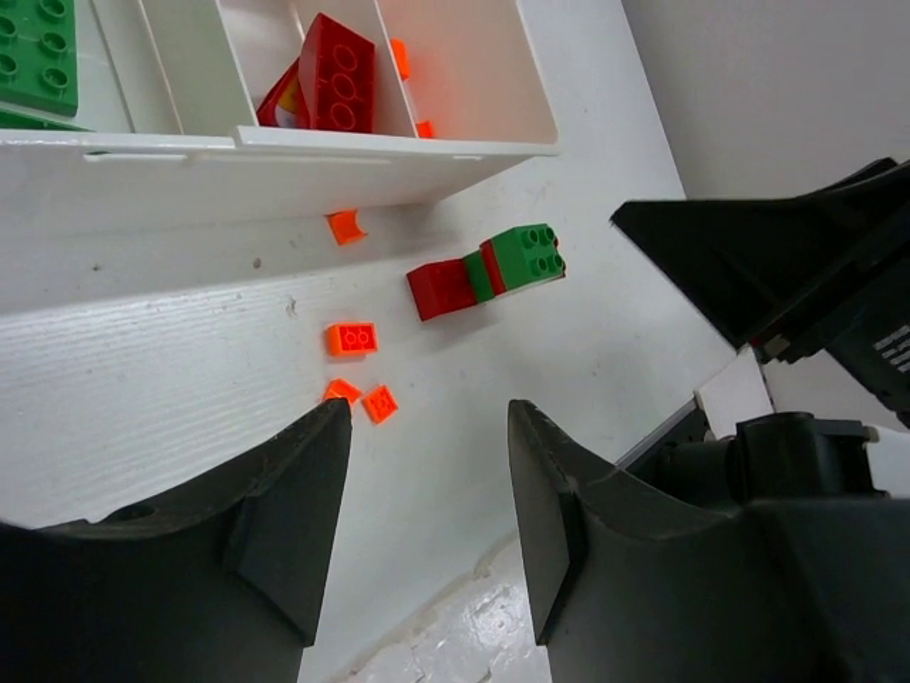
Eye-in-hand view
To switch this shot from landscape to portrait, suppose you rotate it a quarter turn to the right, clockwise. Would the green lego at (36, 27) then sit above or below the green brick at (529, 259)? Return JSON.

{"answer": "above"}

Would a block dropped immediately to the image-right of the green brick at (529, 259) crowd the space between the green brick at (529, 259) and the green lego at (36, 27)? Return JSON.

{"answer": "no"}

